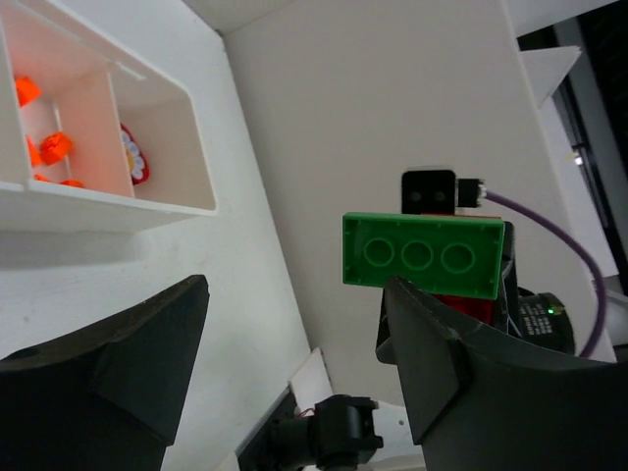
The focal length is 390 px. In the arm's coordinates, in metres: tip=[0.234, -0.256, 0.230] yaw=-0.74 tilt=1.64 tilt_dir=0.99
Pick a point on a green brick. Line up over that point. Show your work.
Green brick: pixel (447, 254)
Going straight down, the gripper lands: left of the picture
Error right in the picture ≈ 0.022 m
Error up in the picture ≈ 0.013 m
Picture right, in the arm's axes = (cos(yaw), sin(yaw)) = (cos(-0.74), sin(-0.74)) = (0.738, -0.674)
Picture up, in the arm's axes = (-sin(yaw), cos(yaw)) = (0.674, 0.738)
Move = error right × picture right + error up × picture up = 0.022 × (0.738, -0.674) + 0.013 × (0.674, 0.738) = (0.025, -0.005) m
Target = tip + move = (0.234, -0.256) + (0.025, -0.005) = (0.259, -0.261) m
Length of the move = √(0.025² + (-0.005)²) = 0.025 m
Lined up already (within 0.02 m)? 0.025 ≥ 0.02, so no
